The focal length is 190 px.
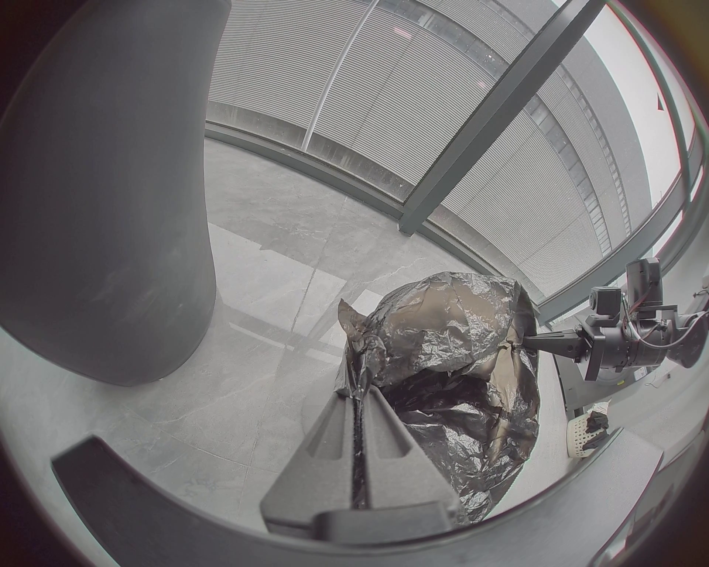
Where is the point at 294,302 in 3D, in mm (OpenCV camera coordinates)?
(-137, 41, 419)

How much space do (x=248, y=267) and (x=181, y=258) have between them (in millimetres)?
274

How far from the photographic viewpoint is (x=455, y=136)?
0.587 meters

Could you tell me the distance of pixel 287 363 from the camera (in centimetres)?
34.2

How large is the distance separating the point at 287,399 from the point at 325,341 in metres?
0.143

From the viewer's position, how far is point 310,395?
1.064 ft

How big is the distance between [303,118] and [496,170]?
0.853 metres

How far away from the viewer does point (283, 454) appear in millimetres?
246

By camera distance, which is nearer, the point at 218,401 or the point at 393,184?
the point at 218,401

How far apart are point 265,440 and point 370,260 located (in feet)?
1.784

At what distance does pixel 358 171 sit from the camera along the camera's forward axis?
0.798m

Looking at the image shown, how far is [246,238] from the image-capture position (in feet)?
1.476

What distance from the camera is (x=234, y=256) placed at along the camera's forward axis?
408mm

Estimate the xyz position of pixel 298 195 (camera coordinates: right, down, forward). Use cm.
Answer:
(-20.7, -32.5, 64.4)

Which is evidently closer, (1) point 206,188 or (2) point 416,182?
(1) point 206,188

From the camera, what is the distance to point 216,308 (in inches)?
13.01

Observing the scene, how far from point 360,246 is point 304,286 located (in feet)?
0.857

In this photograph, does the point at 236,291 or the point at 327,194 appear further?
the point at 327,194

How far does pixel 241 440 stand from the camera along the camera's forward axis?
0.756 feet

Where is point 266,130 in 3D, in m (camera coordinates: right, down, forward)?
(-0.404, -0.700, 0.674)

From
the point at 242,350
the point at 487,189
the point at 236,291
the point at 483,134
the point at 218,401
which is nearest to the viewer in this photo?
the point at 218,401

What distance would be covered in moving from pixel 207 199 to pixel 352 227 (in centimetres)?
48.7

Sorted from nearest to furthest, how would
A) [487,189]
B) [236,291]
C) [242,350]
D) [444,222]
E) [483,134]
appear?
[242,350]
[236,291]
[483,134]
[487,189]
[444,222]
